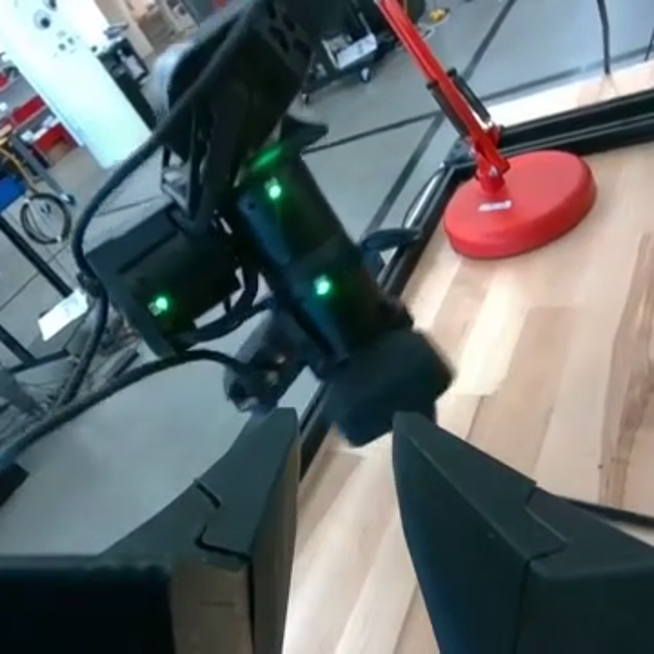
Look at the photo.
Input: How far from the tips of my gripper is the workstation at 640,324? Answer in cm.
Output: 40.0
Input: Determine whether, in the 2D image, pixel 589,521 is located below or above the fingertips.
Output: below
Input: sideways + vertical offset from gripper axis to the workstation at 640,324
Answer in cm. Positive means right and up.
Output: [24.2, -8.4]
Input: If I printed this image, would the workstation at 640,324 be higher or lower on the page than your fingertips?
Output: higher
